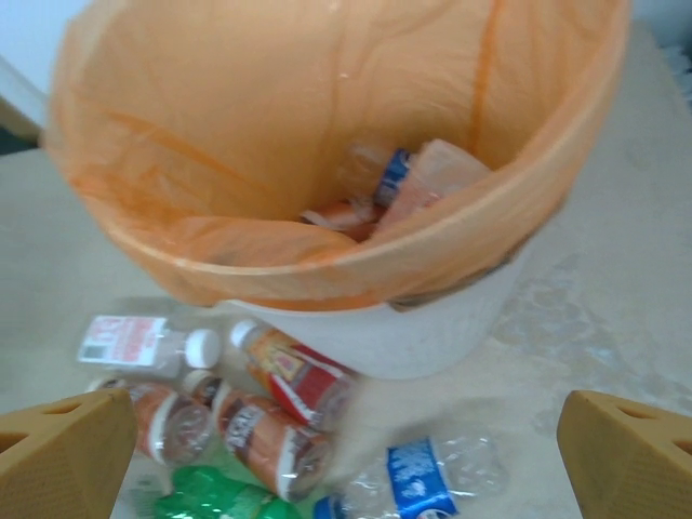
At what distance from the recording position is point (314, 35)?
1.089 feet

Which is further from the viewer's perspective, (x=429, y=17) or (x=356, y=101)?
(x=356, y=101)

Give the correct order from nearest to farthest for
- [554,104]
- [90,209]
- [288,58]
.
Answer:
[90,209], [554,104], [288,58]

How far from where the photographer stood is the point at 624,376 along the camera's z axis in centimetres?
36.1

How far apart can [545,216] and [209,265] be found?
0.129 m

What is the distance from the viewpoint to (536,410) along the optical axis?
0.366 metres

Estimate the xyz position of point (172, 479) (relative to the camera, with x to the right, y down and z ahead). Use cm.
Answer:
(-15.1, 19.7, 37.4)

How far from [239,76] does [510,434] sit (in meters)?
0.369

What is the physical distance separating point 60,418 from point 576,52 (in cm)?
24.8

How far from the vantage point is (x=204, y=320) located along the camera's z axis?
48.9cm

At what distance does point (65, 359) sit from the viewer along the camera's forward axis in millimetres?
513

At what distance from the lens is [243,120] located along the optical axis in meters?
0.350

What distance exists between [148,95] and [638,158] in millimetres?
471

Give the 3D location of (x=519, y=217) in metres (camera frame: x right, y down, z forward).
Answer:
(0.059, -0.013, 0.143)

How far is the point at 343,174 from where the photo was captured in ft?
1.379

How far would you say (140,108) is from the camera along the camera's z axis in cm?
26.1

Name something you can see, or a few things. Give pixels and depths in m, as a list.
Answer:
- bin (324, 270): 0.138 m

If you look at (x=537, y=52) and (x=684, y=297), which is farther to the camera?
(x=684, y=297)
